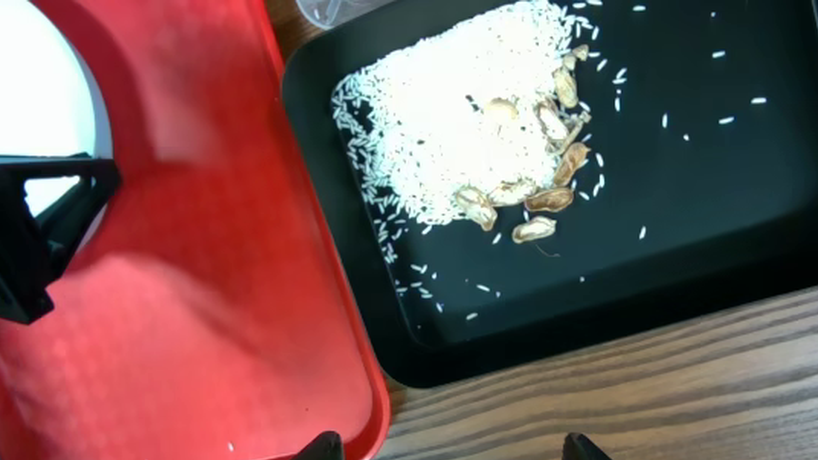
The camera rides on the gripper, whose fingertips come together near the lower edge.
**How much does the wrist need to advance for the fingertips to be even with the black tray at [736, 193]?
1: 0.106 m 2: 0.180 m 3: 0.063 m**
2

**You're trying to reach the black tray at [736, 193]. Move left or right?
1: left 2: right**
2

